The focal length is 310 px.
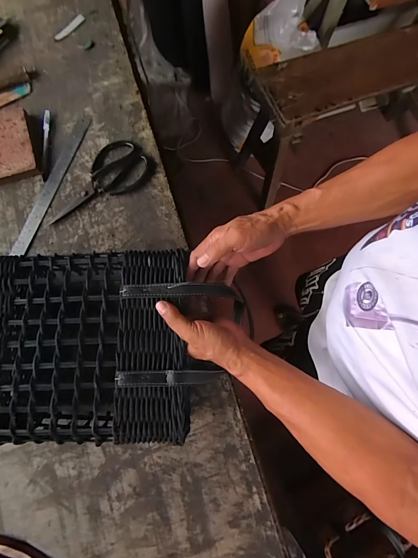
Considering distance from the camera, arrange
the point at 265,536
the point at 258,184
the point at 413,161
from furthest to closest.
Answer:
1. the point at 258,184
2. the point at 265,536
3. the point at 413,161

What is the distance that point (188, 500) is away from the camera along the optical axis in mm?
462

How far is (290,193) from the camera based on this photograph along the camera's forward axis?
149.3 centimetres

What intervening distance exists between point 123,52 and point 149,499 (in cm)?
84.1

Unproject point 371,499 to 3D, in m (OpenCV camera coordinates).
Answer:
(0.148, 0.201, 0.278)

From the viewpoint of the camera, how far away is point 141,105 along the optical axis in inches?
24.41

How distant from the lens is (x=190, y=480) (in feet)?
1.537

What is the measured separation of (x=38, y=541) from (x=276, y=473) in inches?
37.54

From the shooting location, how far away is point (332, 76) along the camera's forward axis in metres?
0.921

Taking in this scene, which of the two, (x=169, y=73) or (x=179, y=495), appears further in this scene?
(x=169, y=73)

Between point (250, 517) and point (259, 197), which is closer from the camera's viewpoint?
point (250, 517)

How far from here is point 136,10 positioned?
1384 mm

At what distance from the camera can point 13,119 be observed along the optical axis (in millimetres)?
596

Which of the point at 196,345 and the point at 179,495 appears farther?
the point at 179,495

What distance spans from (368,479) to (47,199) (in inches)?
24.99

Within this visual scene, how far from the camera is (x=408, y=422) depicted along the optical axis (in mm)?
296

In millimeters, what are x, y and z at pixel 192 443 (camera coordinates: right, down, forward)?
(-26, 257, 478)

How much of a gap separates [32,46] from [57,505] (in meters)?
0.889

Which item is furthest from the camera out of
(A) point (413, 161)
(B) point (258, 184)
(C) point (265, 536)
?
(B) point (258, 184)

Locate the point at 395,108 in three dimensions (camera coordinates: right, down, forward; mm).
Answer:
(962, -878, 1578)

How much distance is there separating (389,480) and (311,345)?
0.212m

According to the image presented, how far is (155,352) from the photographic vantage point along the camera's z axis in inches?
15.45

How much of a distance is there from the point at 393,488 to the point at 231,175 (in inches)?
56.34
